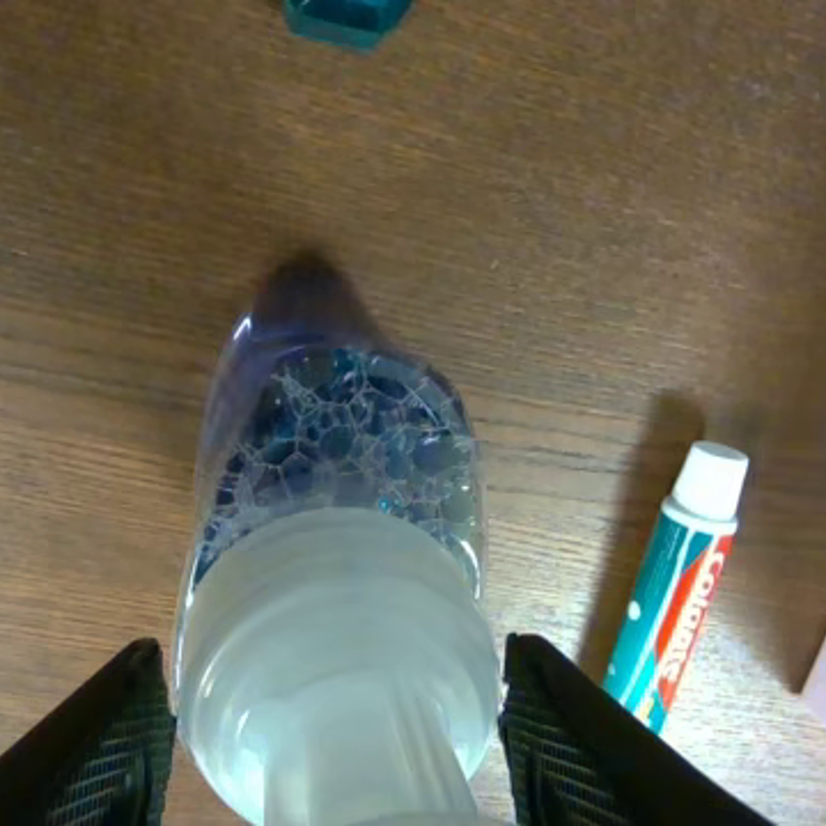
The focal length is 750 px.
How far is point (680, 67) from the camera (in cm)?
19.7
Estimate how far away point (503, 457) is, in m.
0.22
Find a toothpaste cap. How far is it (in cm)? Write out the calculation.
Location: (712, 478)
Edge pixels: (700, 517), (719, 444)
Size in the image = sqrt((719 - 700)^2 + (517 - 444)^2) = 75 px
Actual size: about 2.2 cm
Depth = focal length * actual size / size in the image = 750 * 2.2 / 75 = 22.0 cm
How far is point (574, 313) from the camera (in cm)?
21.3
